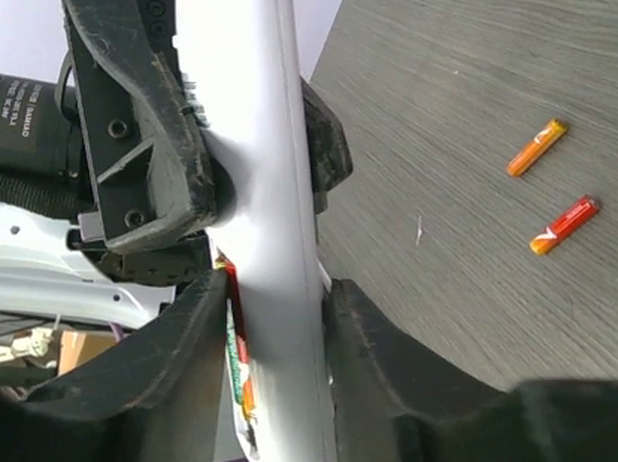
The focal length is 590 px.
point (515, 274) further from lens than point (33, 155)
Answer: yep
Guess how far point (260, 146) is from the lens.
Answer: Somewhere near 0.120 m.
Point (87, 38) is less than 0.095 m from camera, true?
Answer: nope
